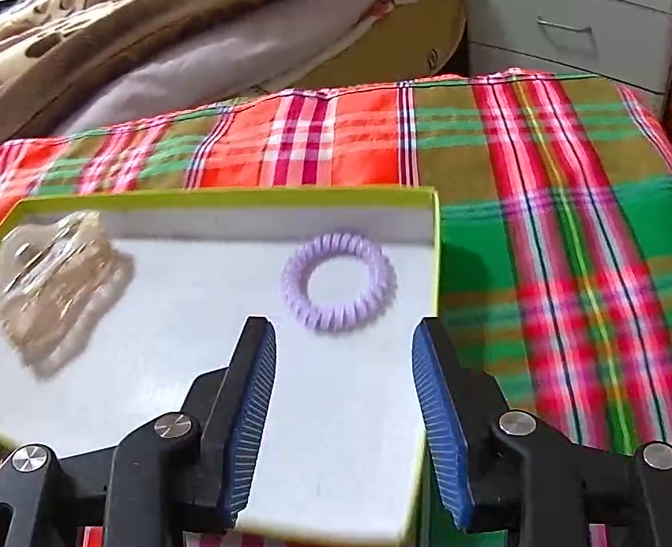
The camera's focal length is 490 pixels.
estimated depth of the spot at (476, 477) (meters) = 0.073
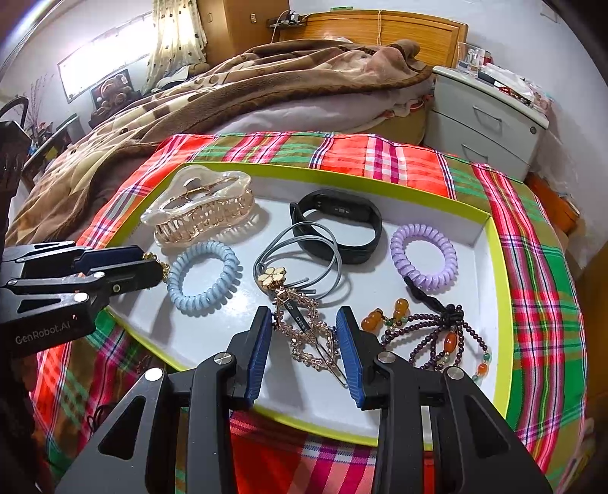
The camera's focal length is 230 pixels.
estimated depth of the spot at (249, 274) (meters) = 0.152
